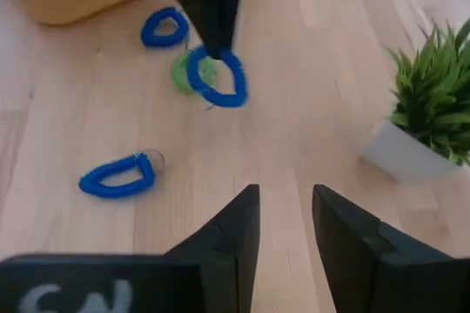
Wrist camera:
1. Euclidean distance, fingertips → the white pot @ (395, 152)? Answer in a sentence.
Measured at the fingertips, my distance to the white pot is 172mm.
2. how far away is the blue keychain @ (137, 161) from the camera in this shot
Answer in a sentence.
The z-distance from the camera to the blue keychain @ (137, 161) is 238mm.
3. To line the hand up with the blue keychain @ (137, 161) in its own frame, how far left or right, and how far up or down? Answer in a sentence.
The sideways and vertical offset from the gripper's axis to the blue keychain @ (137, 161) is 112mm to the left and 32mm down.
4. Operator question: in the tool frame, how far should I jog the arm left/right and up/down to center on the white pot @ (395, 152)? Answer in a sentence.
To line the gripper up with the white pot @ (395, 152) in its own frame, it should move 107mm to the right and 26mm down.
